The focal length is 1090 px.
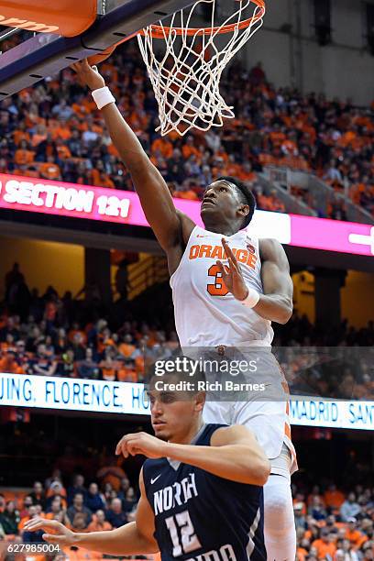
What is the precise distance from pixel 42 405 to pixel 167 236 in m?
10.2

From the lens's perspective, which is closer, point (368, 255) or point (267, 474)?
point (267, 474)

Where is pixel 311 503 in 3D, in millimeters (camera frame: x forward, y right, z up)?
(16938, 1930, -3469)

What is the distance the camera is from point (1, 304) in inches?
676

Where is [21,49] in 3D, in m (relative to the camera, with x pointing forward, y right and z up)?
(4.95, -0.75, 1.05)

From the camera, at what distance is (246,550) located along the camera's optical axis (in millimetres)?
3559

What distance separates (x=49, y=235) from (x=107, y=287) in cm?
300

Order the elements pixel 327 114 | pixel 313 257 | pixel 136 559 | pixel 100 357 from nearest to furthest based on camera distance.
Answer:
pixel 136 559 < pixel 100 357 < pixel 313 257 < pixel 327 114

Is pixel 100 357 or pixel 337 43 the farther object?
pixel 337 43

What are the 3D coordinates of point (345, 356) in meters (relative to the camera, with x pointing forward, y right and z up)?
(15.11, 2.19, -1.05)

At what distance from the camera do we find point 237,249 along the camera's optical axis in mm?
4848

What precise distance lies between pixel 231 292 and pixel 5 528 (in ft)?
29.3

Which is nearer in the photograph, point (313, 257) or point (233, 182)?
point (233, 182)

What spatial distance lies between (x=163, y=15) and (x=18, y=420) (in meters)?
11.9

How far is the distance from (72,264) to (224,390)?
18.6 m

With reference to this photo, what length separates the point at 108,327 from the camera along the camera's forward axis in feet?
58.2

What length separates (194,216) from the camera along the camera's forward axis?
1672 cm

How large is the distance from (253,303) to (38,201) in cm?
1153

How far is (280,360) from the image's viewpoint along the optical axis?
23.0ft

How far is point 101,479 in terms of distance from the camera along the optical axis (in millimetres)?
16391

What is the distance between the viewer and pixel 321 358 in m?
10.5

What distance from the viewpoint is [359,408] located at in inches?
690

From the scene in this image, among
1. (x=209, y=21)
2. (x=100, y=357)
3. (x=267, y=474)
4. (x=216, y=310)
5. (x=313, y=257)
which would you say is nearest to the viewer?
(x=267, y=474)
